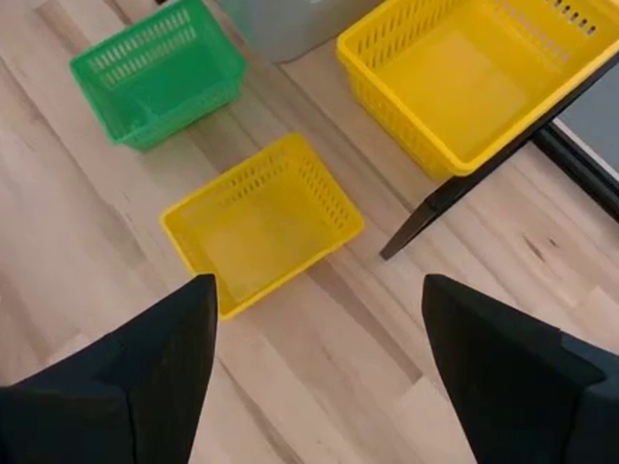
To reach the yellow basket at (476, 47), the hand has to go right.
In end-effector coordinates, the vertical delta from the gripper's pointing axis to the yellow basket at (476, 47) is five centimetres up.
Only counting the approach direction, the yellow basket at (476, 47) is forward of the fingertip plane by twenty-seven centimetres.
